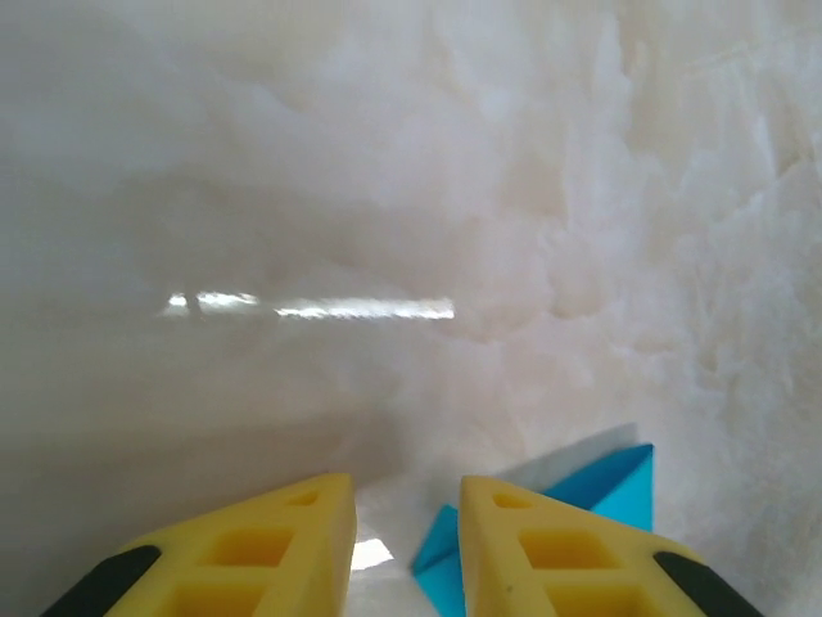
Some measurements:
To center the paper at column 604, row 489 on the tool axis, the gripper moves 0.048 m right and 0.021 m down.
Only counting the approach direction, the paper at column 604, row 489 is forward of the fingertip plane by 0.023 m.
